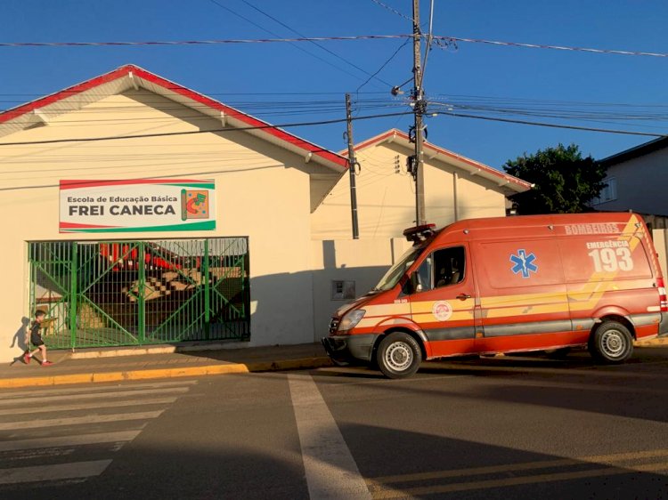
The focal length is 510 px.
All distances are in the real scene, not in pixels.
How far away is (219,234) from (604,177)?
21.2 m

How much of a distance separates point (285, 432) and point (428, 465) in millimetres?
1757

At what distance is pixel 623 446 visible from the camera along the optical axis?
4582 mm

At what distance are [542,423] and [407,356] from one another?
3123mm

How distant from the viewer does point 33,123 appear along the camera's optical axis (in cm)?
1255

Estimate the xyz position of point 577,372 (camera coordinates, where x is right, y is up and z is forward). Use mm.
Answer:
(3895, -1958, 8188)

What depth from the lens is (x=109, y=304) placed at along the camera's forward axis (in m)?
13.4

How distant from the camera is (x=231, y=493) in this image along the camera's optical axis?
390cm

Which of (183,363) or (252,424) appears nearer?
(252,424)

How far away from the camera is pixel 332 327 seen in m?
8.72

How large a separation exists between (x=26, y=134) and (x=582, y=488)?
13.7 metres

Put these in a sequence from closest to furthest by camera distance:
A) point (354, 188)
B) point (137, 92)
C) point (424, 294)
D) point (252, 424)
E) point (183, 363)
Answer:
point (252, 424), point (424, 294), point (183, 363), point (137, 92), point (354, 188)

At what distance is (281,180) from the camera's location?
13156 mm

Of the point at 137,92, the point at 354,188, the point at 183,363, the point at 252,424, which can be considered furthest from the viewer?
the point at 354,188

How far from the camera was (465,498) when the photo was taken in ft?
12.0

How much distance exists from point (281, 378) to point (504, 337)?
389cm

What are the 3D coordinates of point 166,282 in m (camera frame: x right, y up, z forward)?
(-4.41, -0.85, 13.45)

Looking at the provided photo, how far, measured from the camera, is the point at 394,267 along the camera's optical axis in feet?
30.5

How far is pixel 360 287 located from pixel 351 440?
8.20 m

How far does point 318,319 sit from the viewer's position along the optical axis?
42.8 feet

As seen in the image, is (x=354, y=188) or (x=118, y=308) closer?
(x=118, y=308)

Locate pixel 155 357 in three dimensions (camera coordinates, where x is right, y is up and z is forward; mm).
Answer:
(-4185, -2515, 12000)

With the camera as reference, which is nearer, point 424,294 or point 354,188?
point 424,294
